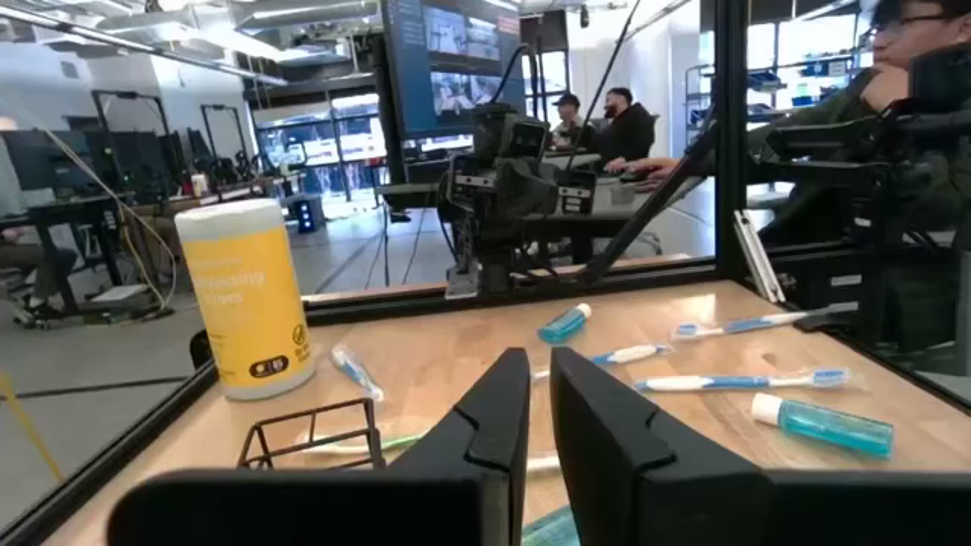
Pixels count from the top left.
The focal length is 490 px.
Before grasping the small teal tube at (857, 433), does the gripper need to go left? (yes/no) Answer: no
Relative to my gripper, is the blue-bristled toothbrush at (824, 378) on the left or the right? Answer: right
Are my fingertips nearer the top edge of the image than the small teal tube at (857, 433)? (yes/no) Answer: yes
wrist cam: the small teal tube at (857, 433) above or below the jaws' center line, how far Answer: 17.1 centimetres down
